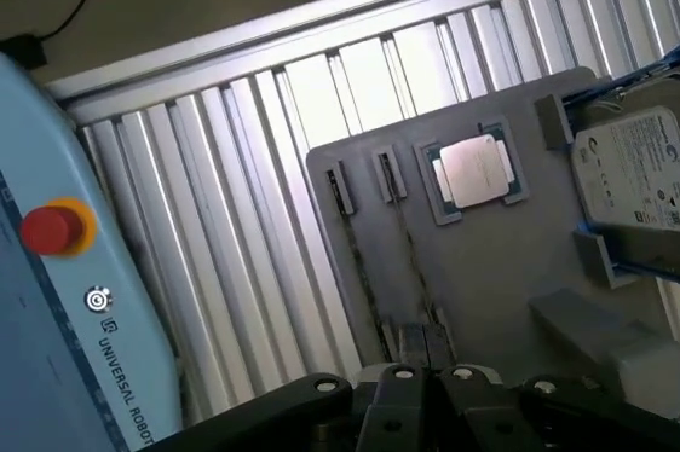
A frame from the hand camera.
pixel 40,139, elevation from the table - 4.5 cm.
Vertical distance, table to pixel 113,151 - 0.0 cm.
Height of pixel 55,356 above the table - 3.5 cm.
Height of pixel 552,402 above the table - 24.0 cm.
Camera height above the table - 33.6 cm.
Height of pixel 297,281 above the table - 0.0 cm.
